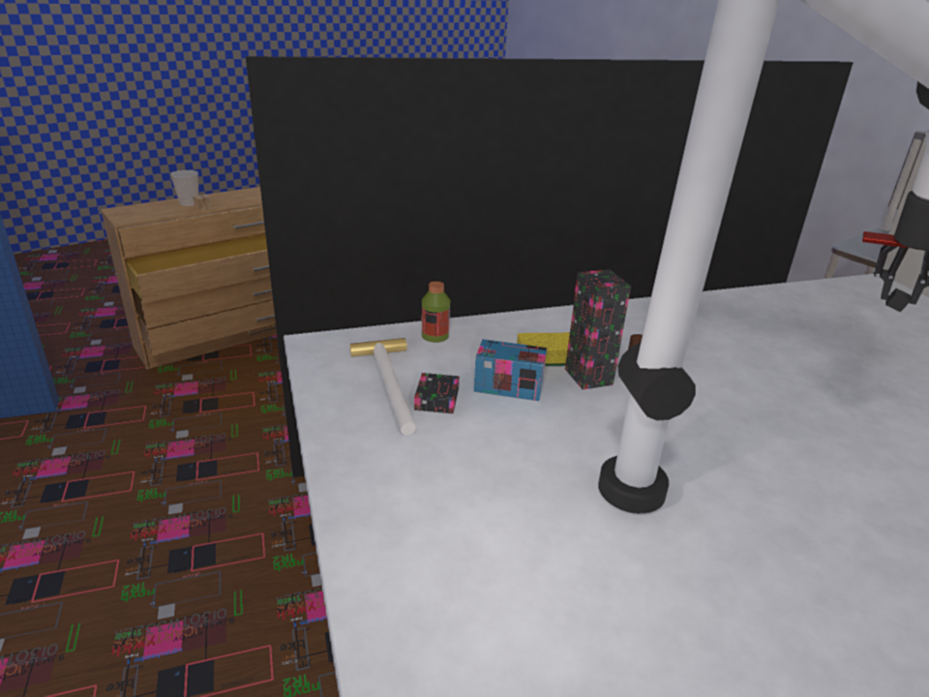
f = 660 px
[request] How far off is the bottle seen at (x=435, y=314) from the box seen at (x=596, y=328)? (Unit: m)
[reply] 0.34 metres
[request] Quick one: depth of the box seen at (x=596, y=328)? (Unit: m)
[reply] 1.18 metres
[request] ok so the point at (x=542, y=340) and the point at (x=415, y=234), which one is further away from the camera in this shot
[reply] the point at (x=415, y=234)
[request] Between the hammer seen at (x=388, y=376) and the point at (x=180, y=134), what's the distance? (Unit: m)
[reply] 2.94 metres
